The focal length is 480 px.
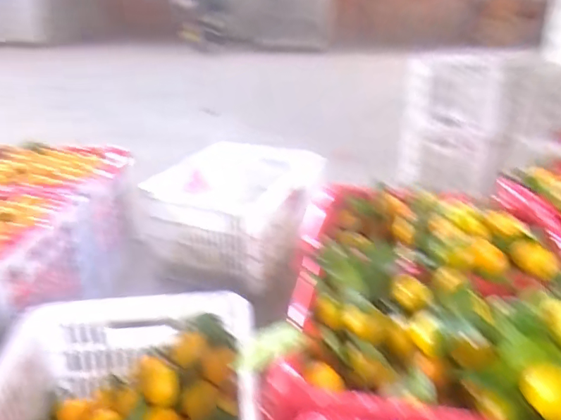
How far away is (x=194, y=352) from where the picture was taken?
842mm

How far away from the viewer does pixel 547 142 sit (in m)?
1.86

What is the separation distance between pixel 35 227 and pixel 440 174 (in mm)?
1649

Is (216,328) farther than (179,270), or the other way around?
(179,270)

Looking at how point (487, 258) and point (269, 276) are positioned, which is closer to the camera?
point (487, 258)

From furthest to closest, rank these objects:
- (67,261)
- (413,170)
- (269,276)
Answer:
1. (413,170)
2. (269,276)
3. (67,261)

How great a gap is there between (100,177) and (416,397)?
106.3 cm

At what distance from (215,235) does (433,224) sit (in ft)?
2.07

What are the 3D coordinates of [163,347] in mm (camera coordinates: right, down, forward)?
(-205, 241, 849)

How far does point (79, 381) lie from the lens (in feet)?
2.83

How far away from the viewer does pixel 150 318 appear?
0.83m

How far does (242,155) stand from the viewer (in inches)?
65.15

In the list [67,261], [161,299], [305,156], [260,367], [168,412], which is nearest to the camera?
[260,367]

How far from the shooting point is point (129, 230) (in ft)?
4.62

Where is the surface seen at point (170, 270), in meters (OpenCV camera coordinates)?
(-0.325, 0.179, 1.434)

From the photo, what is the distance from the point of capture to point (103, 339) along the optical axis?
83.8cm

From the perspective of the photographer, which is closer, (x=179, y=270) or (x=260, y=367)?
(x=260, y=367)

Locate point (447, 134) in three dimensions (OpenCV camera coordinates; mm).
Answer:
(707, -317, 2043)

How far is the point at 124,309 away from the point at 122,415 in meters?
0.17

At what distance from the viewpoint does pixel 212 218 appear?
4.274 feet

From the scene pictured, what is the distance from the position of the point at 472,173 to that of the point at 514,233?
1.19m

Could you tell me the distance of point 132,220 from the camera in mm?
1397

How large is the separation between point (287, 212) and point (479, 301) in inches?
32.58
